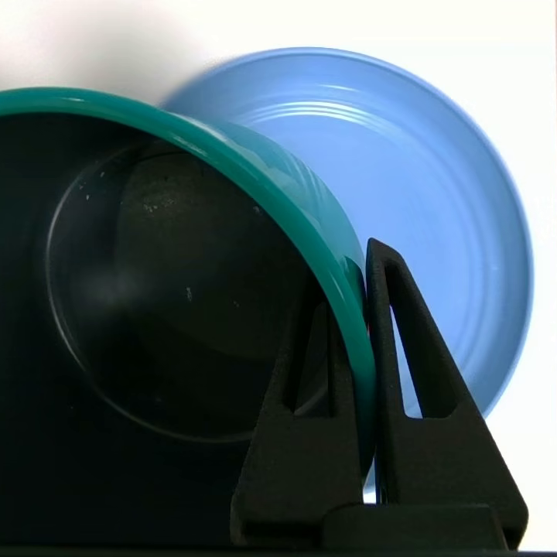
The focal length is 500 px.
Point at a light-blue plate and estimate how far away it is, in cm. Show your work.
Position in the image: (449, 231)
Edge pixels: (256, 54), (529, 314)
Span in the image = sqrt((529 - 256)**2 + (314 - 54)**2) = 377 px
Real span ~ 17.9 cm
Depth = focal length * real span / span in the image = 500 * 17.9 / 377 = 23.7 cm
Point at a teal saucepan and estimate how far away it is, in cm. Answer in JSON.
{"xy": [40, 325], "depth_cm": 11.1}
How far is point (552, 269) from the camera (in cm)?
27.7
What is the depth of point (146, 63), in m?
0.251
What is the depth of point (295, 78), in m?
0.241
